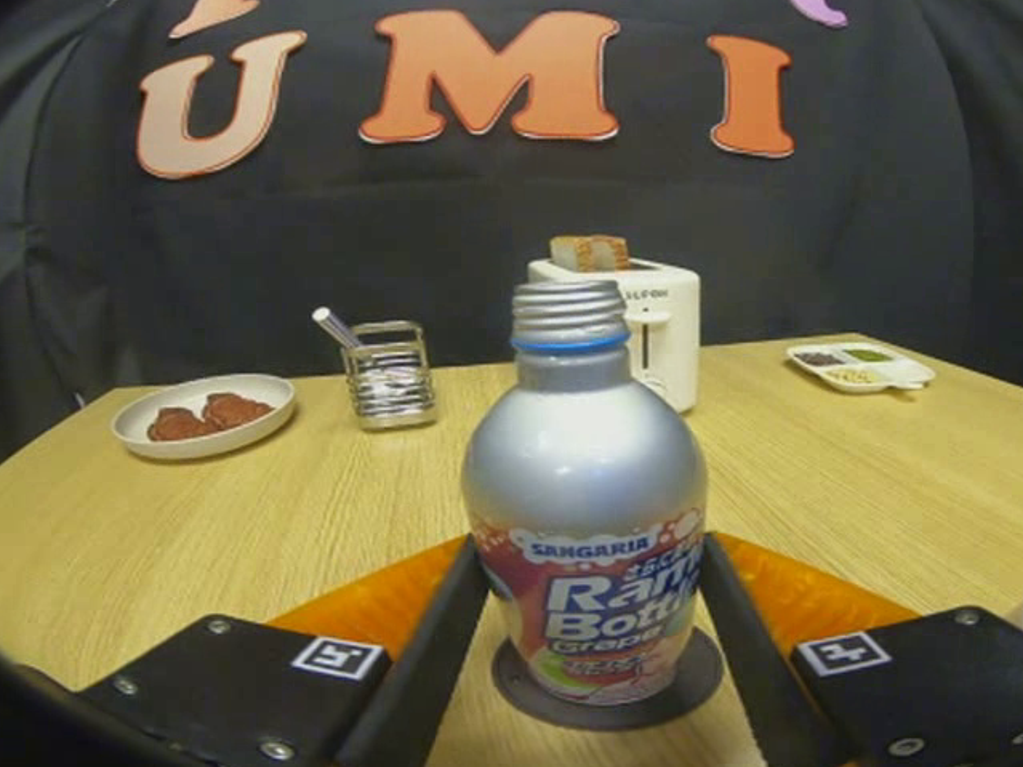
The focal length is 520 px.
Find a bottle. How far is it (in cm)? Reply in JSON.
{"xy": [581, 458], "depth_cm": 10.7}
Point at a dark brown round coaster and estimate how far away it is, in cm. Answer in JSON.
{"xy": [588, 714], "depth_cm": 15.0}
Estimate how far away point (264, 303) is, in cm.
63.0
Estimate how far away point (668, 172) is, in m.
0.65
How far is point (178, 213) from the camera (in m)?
0.56
